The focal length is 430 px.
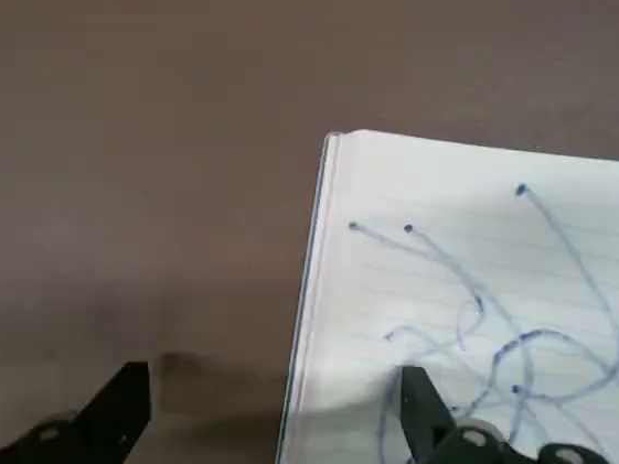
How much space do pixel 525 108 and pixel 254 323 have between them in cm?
12.1

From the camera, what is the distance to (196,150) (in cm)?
15.5

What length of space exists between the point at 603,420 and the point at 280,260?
0.12m

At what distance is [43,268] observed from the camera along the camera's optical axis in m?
0.16

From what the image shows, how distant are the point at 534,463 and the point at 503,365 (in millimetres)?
51

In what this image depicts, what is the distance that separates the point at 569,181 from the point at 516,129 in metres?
0.02

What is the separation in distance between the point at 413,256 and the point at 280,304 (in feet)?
0.16

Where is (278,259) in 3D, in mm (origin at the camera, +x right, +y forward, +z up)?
(-11, 153, -10)

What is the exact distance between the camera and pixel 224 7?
0.509 ft

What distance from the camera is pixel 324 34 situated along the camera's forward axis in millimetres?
153

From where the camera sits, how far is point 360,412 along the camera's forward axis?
0.488 feet

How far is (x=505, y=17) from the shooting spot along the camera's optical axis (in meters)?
0.15

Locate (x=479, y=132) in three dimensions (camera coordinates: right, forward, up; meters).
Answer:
(0.059, 0.149, 0.034)

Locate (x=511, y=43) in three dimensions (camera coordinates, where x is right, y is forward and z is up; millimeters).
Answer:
(70, 149, 66)

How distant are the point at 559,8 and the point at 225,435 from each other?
0.19 meters

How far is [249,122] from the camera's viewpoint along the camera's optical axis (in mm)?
154

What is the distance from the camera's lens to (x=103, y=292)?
15.7 centimetres

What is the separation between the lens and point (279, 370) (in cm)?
15.3
